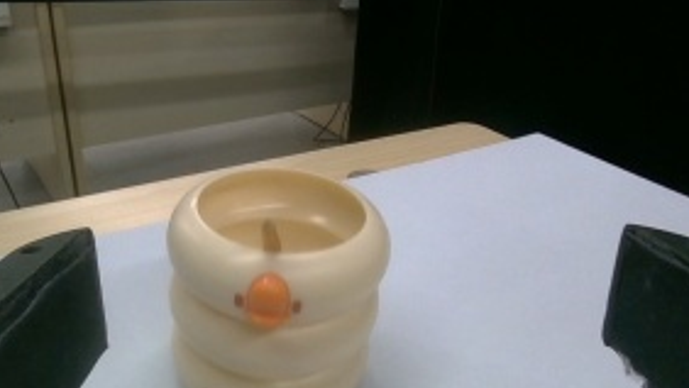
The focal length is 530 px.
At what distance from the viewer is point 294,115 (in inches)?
91.64

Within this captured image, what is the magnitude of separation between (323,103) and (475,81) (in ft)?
2.243

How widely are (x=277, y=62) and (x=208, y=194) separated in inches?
61.78

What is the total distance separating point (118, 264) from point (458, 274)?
0.772 ft

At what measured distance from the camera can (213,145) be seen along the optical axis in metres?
1.983

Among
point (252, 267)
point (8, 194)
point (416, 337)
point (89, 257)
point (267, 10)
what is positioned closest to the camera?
point (89, 257)

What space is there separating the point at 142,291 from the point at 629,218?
42.2 centimetres

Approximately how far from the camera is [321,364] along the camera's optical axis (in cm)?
23.2

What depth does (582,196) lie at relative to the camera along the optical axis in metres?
0.526

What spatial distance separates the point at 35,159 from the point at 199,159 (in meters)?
0.605

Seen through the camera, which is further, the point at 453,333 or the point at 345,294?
the point at 453,333

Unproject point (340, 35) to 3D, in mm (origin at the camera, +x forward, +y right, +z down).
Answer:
(1894, -18, -559)

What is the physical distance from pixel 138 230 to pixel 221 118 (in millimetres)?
1368

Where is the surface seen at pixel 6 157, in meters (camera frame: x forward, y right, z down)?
(1.279, -0.860, -0.094)

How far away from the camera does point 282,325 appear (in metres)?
0.206

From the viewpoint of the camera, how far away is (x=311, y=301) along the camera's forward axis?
0.207 metres

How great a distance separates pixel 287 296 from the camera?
202mm

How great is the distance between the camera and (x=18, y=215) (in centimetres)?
41.0

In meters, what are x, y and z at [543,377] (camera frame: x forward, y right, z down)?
(0.307, 0.113, 0.104)

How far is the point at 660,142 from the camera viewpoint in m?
1.056

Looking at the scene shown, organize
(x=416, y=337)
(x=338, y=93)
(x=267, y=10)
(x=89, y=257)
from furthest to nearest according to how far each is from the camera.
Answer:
(x=338, y=93), (x=267, y=10), (x=416, y=337), (x=89, y=257)

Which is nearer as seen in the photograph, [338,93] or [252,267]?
[252,267]

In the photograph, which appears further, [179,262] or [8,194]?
[8,194]
